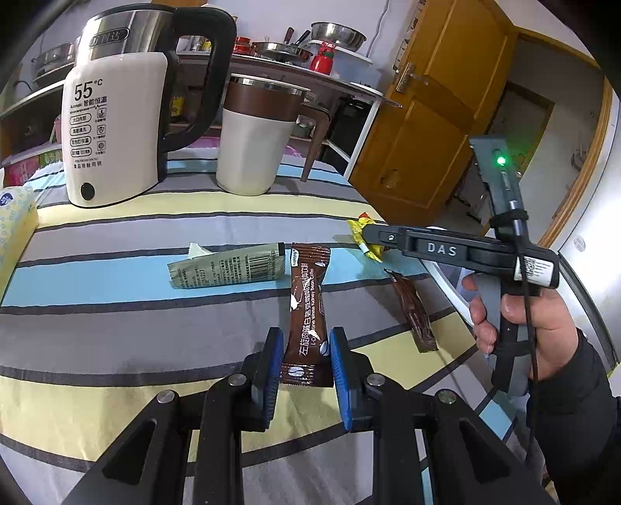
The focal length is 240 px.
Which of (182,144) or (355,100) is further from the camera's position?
(355,100)

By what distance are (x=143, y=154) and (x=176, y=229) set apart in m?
0.104

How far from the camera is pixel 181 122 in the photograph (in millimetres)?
830

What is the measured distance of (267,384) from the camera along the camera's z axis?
0.255 ft

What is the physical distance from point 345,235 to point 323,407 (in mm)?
185

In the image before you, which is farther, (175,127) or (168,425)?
(175,127)

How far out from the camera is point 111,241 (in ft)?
0.506

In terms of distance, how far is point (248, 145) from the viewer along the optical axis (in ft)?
0.711

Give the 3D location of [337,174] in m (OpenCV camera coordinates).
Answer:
(0.055, -0.181, 0.415)

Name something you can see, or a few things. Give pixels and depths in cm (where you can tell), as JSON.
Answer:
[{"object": "brown coffee sachet", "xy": [306, 307], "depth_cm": 13.4}, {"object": "kettle", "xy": [115, 128]}, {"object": "striped tablecloth", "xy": [115, 323], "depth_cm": 11.3}]

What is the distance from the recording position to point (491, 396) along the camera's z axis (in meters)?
0.156

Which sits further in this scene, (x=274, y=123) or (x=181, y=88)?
(x=181, y=88)

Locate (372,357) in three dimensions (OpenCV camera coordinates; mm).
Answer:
(46, 61, 159)

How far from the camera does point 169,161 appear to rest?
10.91 inches

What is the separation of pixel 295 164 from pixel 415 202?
1.292 meters

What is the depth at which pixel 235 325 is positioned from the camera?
0.146 meters

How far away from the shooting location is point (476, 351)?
0.195 metres

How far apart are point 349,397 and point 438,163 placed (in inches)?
61.61
